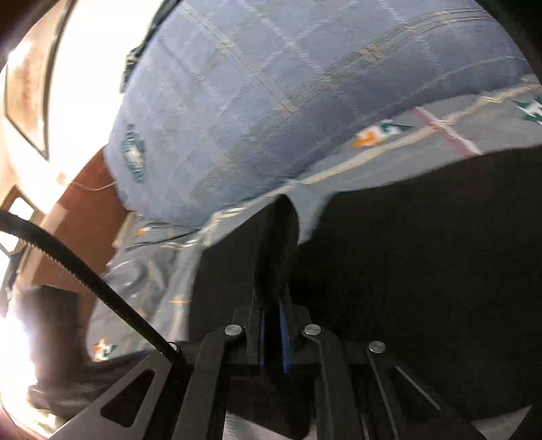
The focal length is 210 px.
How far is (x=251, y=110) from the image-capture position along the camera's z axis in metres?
0.299

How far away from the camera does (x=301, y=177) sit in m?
0.315

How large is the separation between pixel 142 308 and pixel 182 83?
1.625 feet

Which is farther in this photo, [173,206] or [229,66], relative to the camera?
[173,206]

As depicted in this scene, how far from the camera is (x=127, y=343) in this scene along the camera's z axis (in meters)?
0.337

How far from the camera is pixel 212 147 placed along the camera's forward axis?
1.190ft

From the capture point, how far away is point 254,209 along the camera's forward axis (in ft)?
1.188

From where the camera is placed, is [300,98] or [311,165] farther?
[311,165]

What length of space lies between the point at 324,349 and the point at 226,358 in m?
0.036

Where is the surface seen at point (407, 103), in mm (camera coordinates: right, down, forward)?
(190, -166, 214)

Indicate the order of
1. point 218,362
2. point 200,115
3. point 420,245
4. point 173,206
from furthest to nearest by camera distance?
point 173,206, point 200,115, point 420,245, point 218,362

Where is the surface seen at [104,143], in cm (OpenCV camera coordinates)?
(-80.9, -39.6, 74.1)

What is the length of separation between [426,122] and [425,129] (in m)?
0.021

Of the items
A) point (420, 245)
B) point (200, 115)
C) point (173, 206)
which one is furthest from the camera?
point (173, 206)

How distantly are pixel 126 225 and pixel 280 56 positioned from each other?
0.709m

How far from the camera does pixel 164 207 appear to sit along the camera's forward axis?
1.699 ft

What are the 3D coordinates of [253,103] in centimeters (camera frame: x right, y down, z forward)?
(-2.7, -18.2, 29.1)

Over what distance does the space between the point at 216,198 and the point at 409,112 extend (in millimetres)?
396

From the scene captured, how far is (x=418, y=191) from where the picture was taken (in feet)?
0.346

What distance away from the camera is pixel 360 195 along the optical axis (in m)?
0.146

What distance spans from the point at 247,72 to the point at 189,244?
0.416 meters

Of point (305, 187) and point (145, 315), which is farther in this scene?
point (145, 315)

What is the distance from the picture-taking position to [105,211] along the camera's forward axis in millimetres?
622
